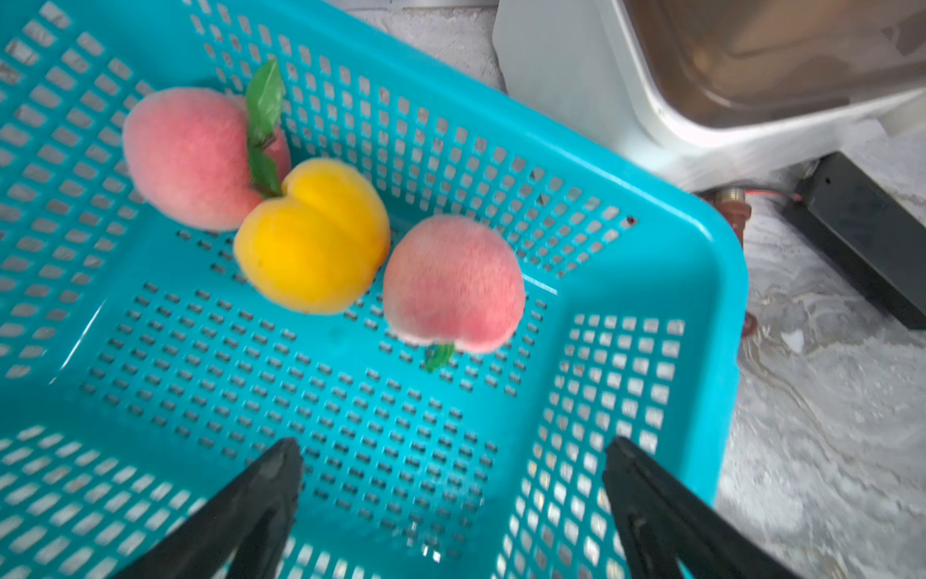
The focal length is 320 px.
Accounting for perspective, the smaller of the pink peach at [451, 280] and the leaf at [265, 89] is the leaf.
Moving the pink peach over to the leaf requires a horizontal shift in the frame to the left.
Looking at the image, the leaf is positioned relative to the pink peach in this vertical direction: up.
Measured against the teal perforated plastic basket at [159, 372], the pink peach falls to the right in the image.
Considering only the image's vertical axis, the way the pink peach lies from the teal perforated plastic basket at [159, 372] is up.
